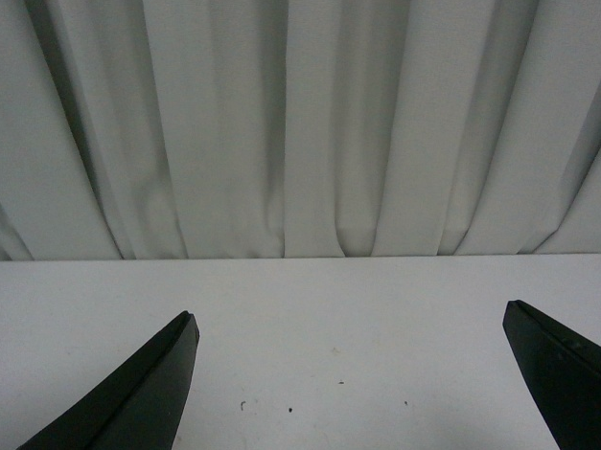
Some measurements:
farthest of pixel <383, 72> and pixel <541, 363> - Pixel <383, 72>.
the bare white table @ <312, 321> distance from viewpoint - 47.1 cm.
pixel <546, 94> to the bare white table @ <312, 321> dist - 37.0 cm.
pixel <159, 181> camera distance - 49.9 cm.
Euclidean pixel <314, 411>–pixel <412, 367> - 11.9 cm.
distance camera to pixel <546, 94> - 41.4 cm.
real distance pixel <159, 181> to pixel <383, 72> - 30.8 cm.
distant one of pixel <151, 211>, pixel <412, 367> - Pixel <151, 211>.
